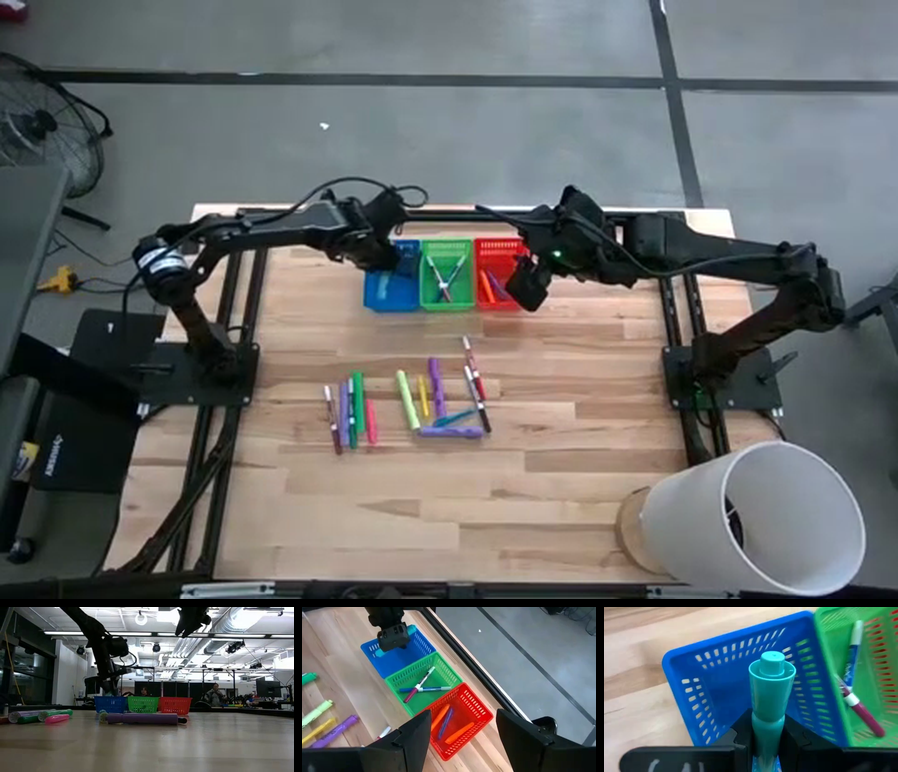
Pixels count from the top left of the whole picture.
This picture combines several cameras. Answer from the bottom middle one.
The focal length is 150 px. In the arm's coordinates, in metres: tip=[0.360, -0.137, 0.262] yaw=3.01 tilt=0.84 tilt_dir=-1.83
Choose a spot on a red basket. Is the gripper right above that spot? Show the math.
Red basket: pixel (460, 721)
Where the gripper would land: (440, 749)
Error right in the image ≈ 0.051 m
Error up in the image ≈ 0.071 m
Image right, in the arm's axes = (cos(yaw), sin(yaw)) = (cos(3.01), sin(3.01)) = (-0.991, 0.131)
Image up, in the arm's axes = (-sin(yaw), cos(yaw)) = (-0.131, -0.991)
Move = error right × image right + error up × image up = 0.051 × (-0.991, 0.131) + 0.071 × (-0.131, -0.991) = (-0.060, -0.064) m
New position = tip + move = (0.360, -0.137) + (-0.060, -0.064) = (0.300, -0.201) m
Distance to move = √((-0.060)² + (-0.064)²) = 0.088 m
Lined up (within 0.02 m)? 0.088 ≥ 0.02, so no
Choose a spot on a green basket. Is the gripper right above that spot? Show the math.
Green basket: pixel (438, 678)
Where the gripper would land: (440, 749)
Error right in the image ≈ -0.012 m
Error up in the image ≈ 0.188 m
Image right, in the arm's axes = (cos(yaw), sin(yaw)) = (cos(3.01), sin(3.01)) = (-0.991, 0.131)
Image up, in the arm's axes = (-sin(yaw), cos(yaw)) = (-0.131, -0.991)
Move = error right × image right + error up × image up = -0.012 × (-0.991, 0.131) + 0.188 × (-0.131, -0.991) = (-0.013, -0.188) m
New position = tip + move = (0.360, -0.137) + (-0.013, -0.188) = (0.347, -0.325) m
Distance to move = √((-0.013)² + (-0.188)²) = 0.188 m
Lined up (within 0.02 m)? 0.188 ≥ 0.02, so no
